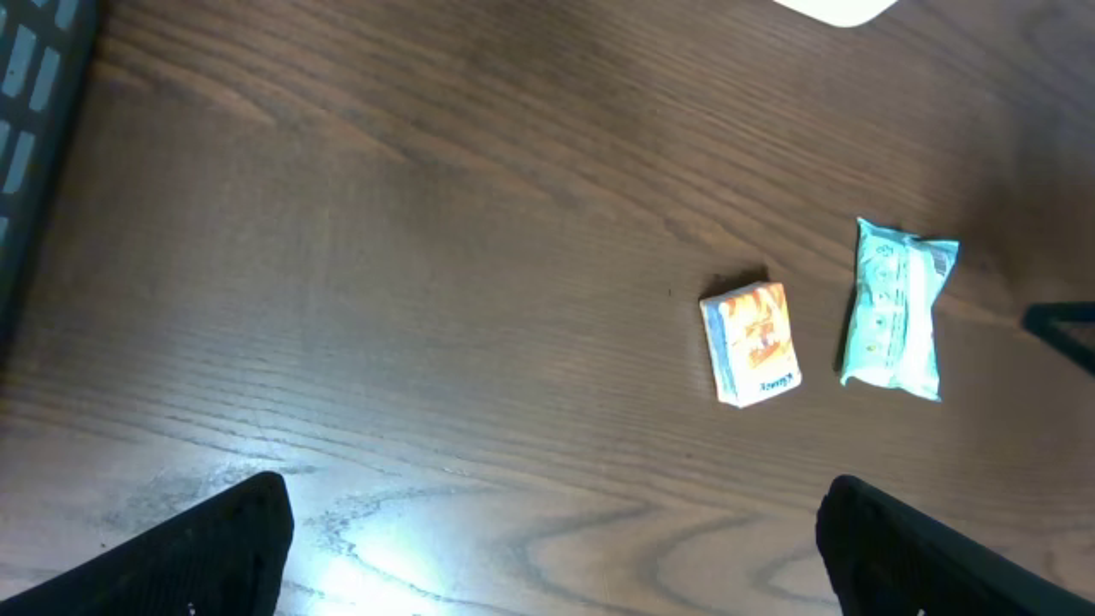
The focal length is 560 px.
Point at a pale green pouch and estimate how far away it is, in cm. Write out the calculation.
Location: (902, 264)
Endpoints: (888, 387), (909, 235)
Size in pixels = sqrt((909 - 888)**2 + (387 - 235)**2) = 153 px
Actual size ~ 12.1 cm
Distance = focal length * actual size / size in pixels = 560 * 12.1 / 153 = 44.3 cm
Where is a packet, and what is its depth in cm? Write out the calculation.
Location: (746, 322)
Endpoints: (740, 290), (762, 399)
Size in pixels = sqrt((762 - 740)**2 + (399 - 290)**2) = 111 px
Actual size ~ 7.4 cm
Distance = focal length * actual size / size in pixels = 560 * 7.4 / 111 = 37.3 cm
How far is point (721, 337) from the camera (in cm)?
36.4
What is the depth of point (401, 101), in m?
0.319
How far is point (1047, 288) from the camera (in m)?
0.494
